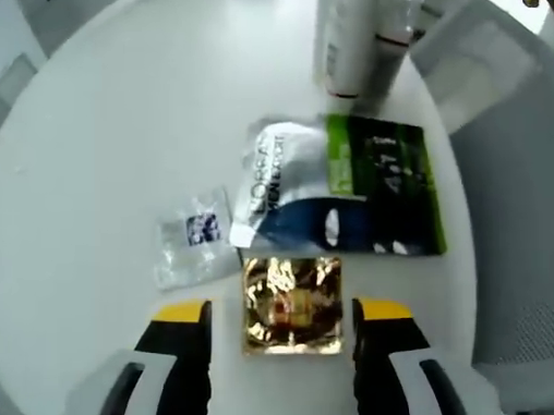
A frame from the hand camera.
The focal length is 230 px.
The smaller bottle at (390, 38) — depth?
11.0 cm
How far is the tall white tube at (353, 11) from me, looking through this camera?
8.9 cm
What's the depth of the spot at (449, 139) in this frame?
18.1 cm
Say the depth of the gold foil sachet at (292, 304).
13.4 cm
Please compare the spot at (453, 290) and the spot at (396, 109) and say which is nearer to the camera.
The spot at (453, 290)
